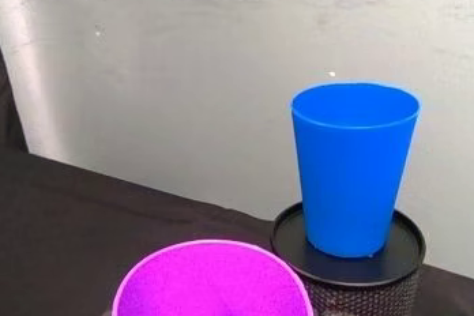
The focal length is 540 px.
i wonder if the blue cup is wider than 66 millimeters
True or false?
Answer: False
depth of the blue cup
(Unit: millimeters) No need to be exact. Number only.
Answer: 251
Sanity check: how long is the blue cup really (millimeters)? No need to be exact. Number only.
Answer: 95
